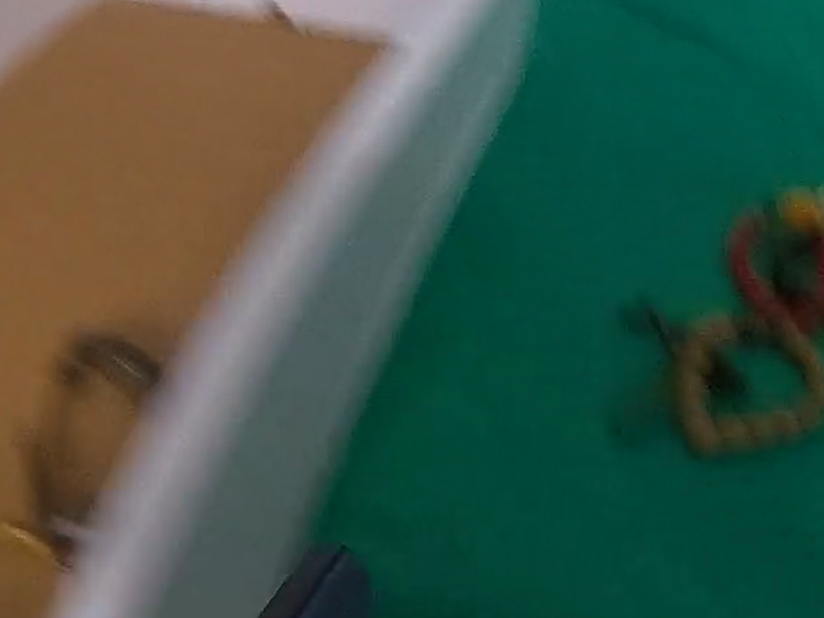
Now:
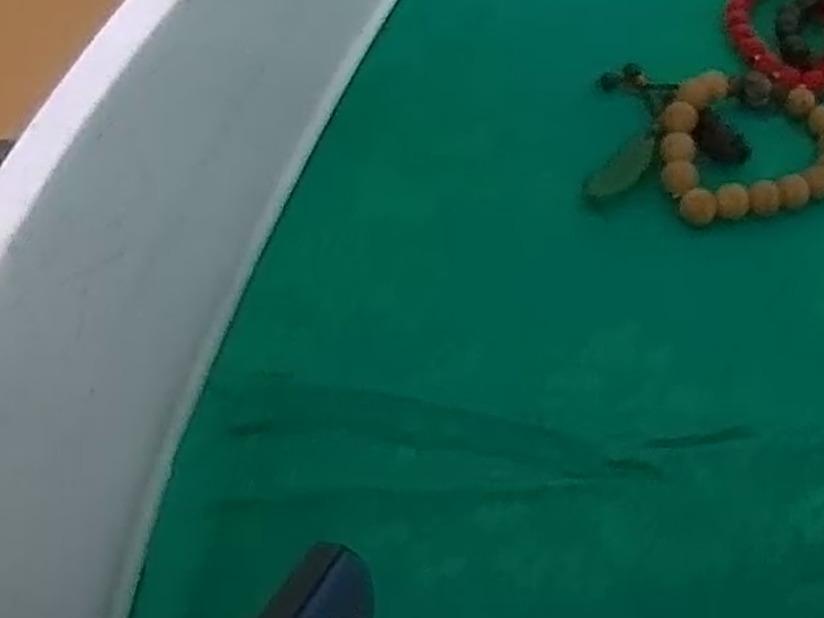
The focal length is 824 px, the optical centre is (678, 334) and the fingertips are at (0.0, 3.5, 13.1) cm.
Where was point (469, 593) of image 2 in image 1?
out of view
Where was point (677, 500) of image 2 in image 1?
out of view
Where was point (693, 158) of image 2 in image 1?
[702, 396]
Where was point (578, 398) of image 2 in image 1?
[610, 605]
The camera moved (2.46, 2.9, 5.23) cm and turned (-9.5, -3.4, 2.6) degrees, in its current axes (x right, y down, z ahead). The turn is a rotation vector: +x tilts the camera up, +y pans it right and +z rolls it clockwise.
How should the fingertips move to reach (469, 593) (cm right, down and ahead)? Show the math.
In image 1: out of view, so can't triangulate
Depth by eye ≈ 19.6 cm
Right of the camera ≈ -5.3 cm
Down from the camera ≈ 6.5 cm
From the fingertips = (right, down, depth) - fingertips = (-5.3, 6.5, 19.6) - (0.0, 3.5, 13.1) = (-5.3, 3.0, 6.5) cm
If I closed now, would that point be between the fingertips? no
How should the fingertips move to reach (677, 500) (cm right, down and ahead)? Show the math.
In image 1: out of view, so can't triangulate
Depth by eye ≈ 22.0 cm
Right of the camera = (x - centre x) · depth / focal length = (677 - 678) · 22.0 / 824 = 0.0 cm
Down from the camera = (y - centre y) · depth / focal length = (500 - 334) · 22.0 / 824 = 4.4 cm
From the fingertips = (right, down, depth) - fingertips = (0.0, 4.4, 22.0) - (0.0, 3.5, 13.1) = (0.0, 0.9, 8.9) cm
If I closed now, would that point be between the fingertips? no
